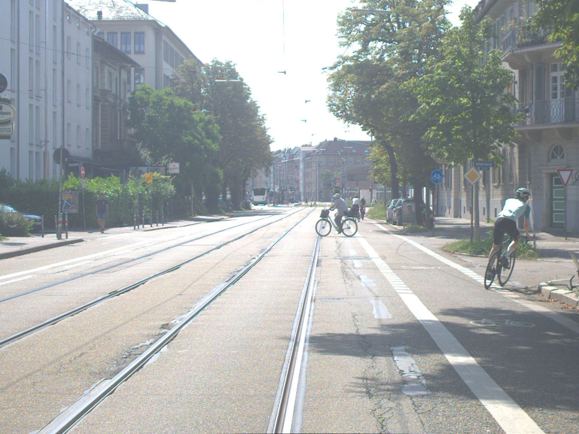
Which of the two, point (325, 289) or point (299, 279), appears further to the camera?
point (299, 279)

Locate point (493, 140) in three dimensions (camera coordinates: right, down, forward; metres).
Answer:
(6.41, -2.38, 38.84)

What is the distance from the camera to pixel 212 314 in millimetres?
16238

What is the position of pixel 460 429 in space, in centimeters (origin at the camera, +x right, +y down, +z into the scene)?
(111, 136, 801)

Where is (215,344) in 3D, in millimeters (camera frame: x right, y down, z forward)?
(-771, 1312, 12900)

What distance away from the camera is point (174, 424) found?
8309mm

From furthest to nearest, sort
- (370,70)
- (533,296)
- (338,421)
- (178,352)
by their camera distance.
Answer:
(370,70) > (533,296) > (178,352) > (338,421)

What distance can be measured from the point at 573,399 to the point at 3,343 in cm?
628

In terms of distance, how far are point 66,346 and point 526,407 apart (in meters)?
5.44

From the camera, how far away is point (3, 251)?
35206mm

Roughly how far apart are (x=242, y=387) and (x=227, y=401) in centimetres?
72

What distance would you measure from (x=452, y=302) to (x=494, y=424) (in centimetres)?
1030

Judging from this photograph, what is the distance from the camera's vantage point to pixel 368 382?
401 inches

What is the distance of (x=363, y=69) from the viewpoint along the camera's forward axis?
61886 millimetres

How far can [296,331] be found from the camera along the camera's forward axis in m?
14.0

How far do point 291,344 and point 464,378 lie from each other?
8.70 feet

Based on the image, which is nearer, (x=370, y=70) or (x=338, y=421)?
(x=338, y=421)

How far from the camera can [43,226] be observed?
5044 cm

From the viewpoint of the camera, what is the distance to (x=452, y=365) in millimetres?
11316

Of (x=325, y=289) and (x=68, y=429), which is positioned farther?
(x=325, y=289)

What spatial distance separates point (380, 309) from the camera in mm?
16871

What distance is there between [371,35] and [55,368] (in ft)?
164

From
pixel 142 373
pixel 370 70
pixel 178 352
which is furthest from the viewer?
pixel 370 70
